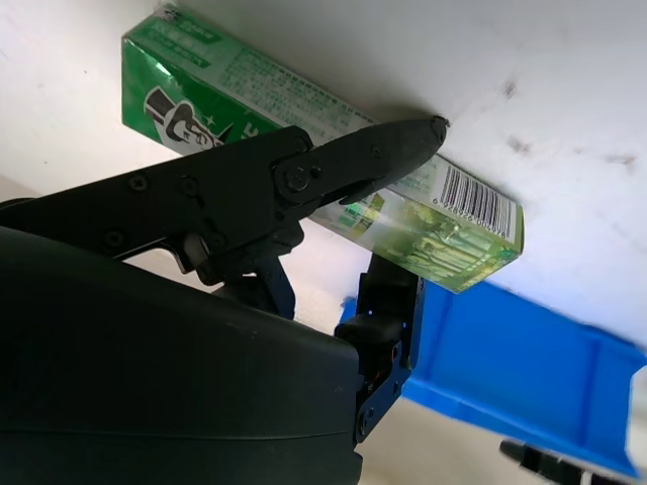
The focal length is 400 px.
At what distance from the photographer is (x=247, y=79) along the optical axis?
12.2cm

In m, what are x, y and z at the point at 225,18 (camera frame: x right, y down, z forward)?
(-0.033, -0.070, 0.123)

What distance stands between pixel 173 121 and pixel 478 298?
0.181 m

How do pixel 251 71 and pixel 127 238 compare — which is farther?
pixel 251 71

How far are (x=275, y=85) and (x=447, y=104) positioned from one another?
0.055m

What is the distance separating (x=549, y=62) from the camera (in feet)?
0.346

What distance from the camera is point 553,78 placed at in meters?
0.109

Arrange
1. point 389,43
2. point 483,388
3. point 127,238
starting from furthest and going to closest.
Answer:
point 483,388
point 389,43
point 127,238

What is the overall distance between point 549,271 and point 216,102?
17.4 cm

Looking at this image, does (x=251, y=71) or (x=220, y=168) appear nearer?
(x=220, y=168)

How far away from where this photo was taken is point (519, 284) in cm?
21.9

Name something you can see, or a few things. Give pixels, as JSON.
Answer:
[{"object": "box", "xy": [303, 111]}]

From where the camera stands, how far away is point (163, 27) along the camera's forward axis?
119 millimetres

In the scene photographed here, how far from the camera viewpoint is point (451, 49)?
11.1 centimetres

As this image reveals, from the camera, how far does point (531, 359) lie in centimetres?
21.9

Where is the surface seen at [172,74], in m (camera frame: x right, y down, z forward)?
(-0.047, -0.049, 0.115)

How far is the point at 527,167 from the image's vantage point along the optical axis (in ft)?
0.459

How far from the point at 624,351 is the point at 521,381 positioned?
0.250 feet
